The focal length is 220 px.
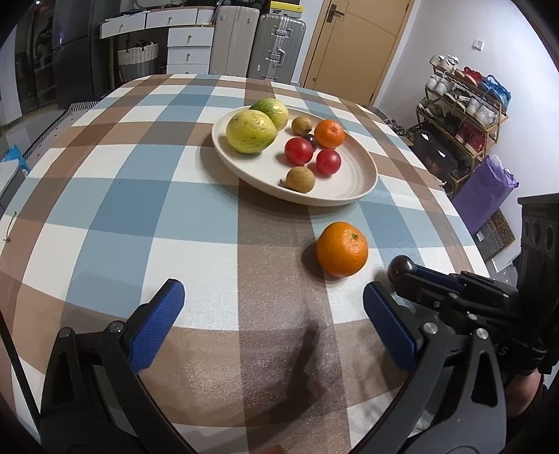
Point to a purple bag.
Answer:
[486,192]

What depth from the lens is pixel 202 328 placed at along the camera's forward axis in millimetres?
114

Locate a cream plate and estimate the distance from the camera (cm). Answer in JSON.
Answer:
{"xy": [353, 182], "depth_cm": 24.2}

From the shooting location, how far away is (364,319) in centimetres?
14.0

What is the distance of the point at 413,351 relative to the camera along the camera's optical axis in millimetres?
56

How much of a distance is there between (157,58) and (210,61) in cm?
48.1

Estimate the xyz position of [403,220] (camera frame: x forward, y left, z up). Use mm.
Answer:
(229, -159, -2)

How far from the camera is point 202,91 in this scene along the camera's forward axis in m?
0.357

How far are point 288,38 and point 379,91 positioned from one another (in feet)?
4.591

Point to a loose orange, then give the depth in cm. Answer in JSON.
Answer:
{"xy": [342, 249], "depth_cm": 14.0}

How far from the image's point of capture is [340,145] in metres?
0.288

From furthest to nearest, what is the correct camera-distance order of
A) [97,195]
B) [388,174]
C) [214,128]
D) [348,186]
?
[388,174] → [348,186] → [214,128] → [97,195]

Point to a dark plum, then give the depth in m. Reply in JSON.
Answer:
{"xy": [403, 267], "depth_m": 0.148}

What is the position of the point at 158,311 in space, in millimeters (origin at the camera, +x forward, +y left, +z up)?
(79, 51, -42)

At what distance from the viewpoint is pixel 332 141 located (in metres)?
0.267

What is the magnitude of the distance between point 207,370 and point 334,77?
246.6 cm

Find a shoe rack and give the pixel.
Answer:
(461, 115)

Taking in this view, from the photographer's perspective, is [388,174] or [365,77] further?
[365,77]

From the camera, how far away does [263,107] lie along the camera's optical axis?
0.237m

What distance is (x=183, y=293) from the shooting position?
10.8 centimetres

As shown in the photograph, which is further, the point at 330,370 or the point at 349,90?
the point at 349,90

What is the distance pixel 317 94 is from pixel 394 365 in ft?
1.940
